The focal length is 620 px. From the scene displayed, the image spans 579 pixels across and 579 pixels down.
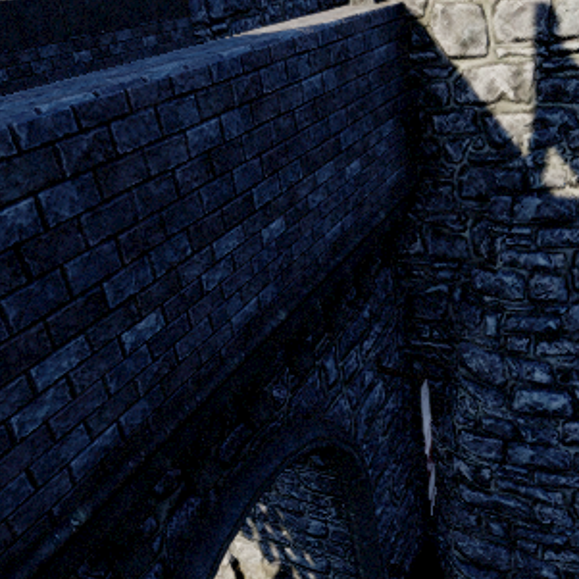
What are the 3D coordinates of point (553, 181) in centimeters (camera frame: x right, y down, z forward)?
(373, -152, 828)

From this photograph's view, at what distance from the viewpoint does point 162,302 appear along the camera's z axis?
4877mm

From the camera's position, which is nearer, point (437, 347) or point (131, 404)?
point (131, 404)

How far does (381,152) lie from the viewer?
8.17 m

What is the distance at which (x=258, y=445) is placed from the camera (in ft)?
23.7

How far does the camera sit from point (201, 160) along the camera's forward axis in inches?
200

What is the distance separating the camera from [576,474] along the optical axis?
968 cm

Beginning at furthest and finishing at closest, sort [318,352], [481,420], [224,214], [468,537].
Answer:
[468,537] > [481,420] > [318,352] > [224,214]

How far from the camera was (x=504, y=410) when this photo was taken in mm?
9950

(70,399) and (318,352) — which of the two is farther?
(318,352)

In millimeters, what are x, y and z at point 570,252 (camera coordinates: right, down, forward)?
(4112, -533, 8574)

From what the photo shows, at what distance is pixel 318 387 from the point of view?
8.36 meters

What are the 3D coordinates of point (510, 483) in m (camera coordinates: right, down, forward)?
(3.87, 3.36, 10.40)

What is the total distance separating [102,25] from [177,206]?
5034mm

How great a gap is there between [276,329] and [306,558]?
274 inches

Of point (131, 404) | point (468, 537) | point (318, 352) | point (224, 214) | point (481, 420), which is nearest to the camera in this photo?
point (131, 404)

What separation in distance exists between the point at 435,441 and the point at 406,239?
413 cm

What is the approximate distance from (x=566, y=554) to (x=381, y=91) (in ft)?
28.0

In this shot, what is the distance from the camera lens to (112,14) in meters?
8.73

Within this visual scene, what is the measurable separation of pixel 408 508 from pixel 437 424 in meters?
2.03

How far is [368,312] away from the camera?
31.4 feet

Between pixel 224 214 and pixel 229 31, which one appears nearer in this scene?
pixel 224 214

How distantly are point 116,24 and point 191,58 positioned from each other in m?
4.34
